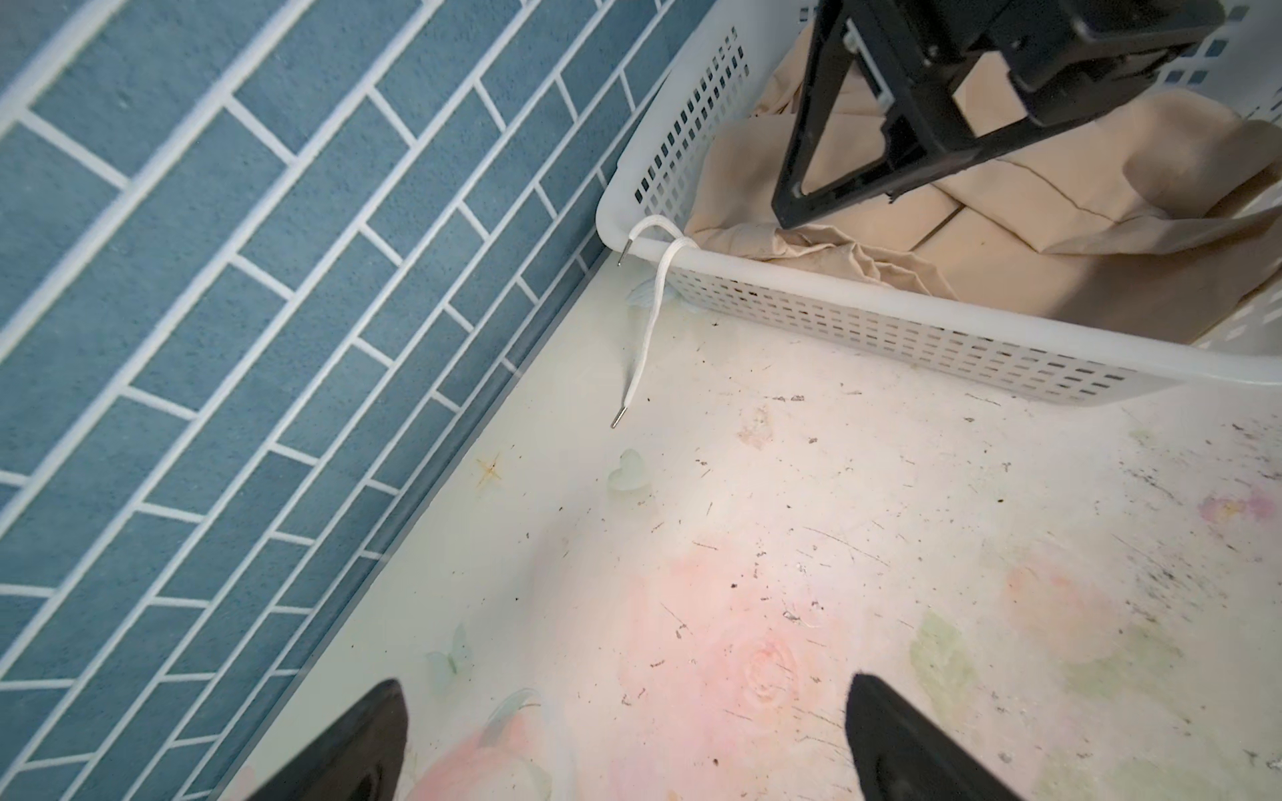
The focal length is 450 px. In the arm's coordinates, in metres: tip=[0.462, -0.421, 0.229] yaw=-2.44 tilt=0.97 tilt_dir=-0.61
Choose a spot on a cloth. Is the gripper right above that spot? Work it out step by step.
Cloth: at (1088, 229)
Where the gripper would land: (741, 679)
Gap right in the image: about 0.239 m
Gap up in the image: about 0.227 m
Image right, in the arm's axes = (cos(yaw), sin(yaw)) = (cos(-2.44), sin(-2.44)) = (-0.764, -0.645)
Image up, in the arm's axes = (-sin(yaw), cos(yaw)) = (0.645, -0.764)
Move = gap right * image right + gap up * image up = 0.239 * (-0.764, -0.645) + 0.227 * (0.645, -0.764) = (-0.036, -0.328) m
Target = tip + move = (0.462, -0.421) + (-0.036, -0.328) = (0.426, -0.749) m
Distance to move = sqrt((-0.036)^2 + (-0.328)^2) = 0.330 m
Lined up (within 0.02 m)? 0.330 >= 0.02, so no
